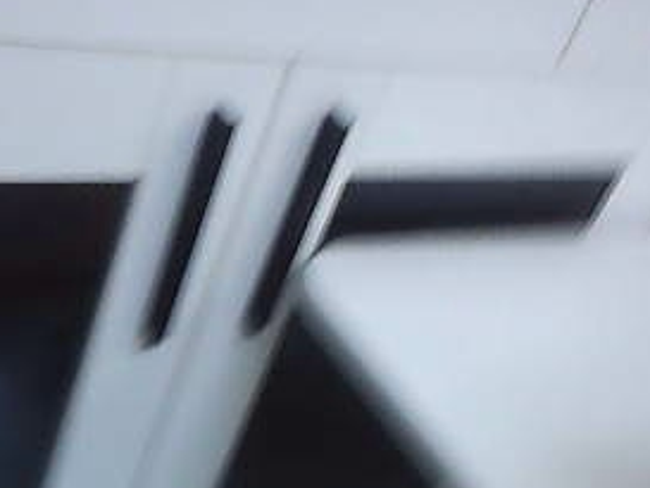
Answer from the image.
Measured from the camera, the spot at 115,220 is 22.2 inches away.
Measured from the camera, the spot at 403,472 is 35.7 inches away.
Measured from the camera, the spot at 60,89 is 19.6 inches away.
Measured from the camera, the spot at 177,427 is 27.6 inches away.
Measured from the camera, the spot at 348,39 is 22.7 inches away.
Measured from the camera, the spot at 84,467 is 26.5 inches away.
